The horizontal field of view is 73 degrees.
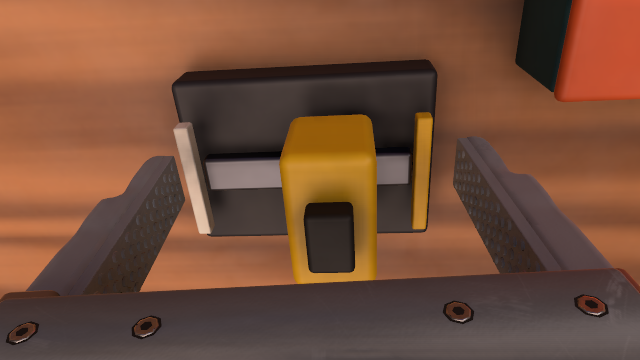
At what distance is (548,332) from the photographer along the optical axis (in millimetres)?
65

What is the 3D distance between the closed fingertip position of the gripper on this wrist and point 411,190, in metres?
0.056

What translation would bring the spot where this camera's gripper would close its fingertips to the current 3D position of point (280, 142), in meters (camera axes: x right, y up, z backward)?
(-0.016, 0.013, -0.026)

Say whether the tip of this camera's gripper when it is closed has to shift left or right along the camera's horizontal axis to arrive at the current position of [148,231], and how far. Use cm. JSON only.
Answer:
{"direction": "left", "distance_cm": 5.1}

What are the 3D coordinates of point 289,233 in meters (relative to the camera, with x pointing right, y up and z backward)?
(-0.011, -0.019, -0.155)

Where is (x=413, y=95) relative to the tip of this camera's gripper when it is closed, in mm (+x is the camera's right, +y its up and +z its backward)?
(39, 30, -12)

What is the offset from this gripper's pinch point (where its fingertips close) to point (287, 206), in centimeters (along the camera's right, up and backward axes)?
(-1.0, -1.3, 1.6)

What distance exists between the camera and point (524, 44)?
174mm

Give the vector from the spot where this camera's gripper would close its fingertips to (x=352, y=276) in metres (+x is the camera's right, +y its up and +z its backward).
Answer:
(0.014, -0.039, 0.003)

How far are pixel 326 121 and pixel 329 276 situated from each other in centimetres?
5.8

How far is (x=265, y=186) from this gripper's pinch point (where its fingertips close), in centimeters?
3.7

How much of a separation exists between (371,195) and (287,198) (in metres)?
0.028

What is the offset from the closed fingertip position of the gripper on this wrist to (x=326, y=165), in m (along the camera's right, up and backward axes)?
(0.004, 0.001, 0.025)

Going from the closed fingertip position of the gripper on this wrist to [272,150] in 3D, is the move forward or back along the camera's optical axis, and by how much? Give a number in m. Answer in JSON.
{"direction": "forward", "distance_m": 0.028}

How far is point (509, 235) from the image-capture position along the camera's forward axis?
0.114 m

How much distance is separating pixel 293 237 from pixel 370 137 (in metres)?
0.044

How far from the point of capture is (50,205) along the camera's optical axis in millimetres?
239

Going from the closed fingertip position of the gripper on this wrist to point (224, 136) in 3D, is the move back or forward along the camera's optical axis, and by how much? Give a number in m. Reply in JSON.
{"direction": "forward", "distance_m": 0.026}

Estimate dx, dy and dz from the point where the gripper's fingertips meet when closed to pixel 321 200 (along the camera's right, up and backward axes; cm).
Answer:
(0.2, -1.1, 1.9)

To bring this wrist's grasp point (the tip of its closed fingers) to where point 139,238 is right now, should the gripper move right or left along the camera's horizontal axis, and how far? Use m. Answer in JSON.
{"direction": "left", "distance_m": 0.052}
